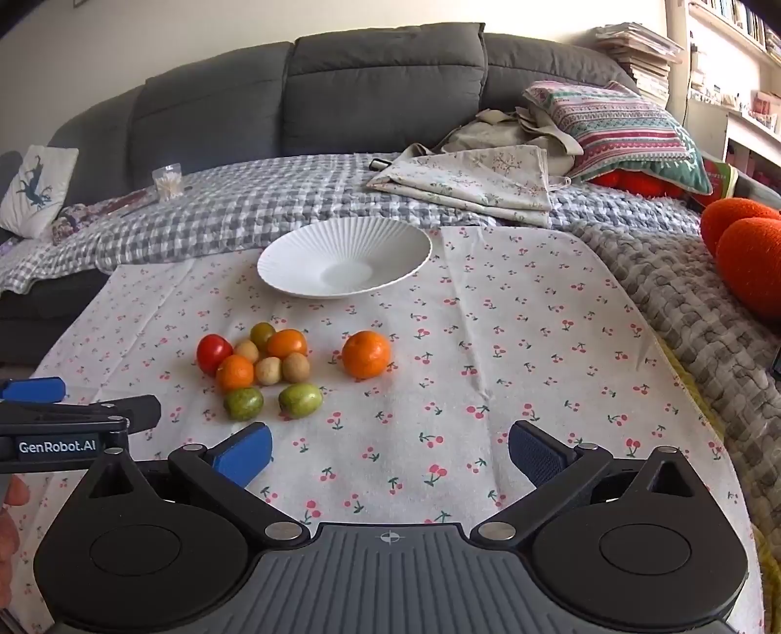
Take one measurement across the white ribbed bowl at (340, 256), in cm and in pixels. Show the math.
True size ≈ 21.3 cm
Edges: (259, 275), (429, 238)
Apparent size = √((429 - 259)² + (275 - 238)²) = 174 px
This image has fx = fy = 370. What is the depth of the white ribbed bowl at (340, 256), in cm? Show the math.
Distance = focal length · true size / apparent size = 370 · 21.3 / 174 = 45.3 cm
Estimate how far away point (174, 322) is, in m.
0.409
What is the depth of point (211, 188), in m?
0.682
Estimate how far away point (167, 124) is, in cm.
88.1
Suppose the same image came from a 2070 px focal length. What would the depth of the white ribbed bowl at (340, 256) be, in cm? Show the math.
Distance = focal length · true size / apparent size = 2070 · 21.3 / 174 = 253.4 cm
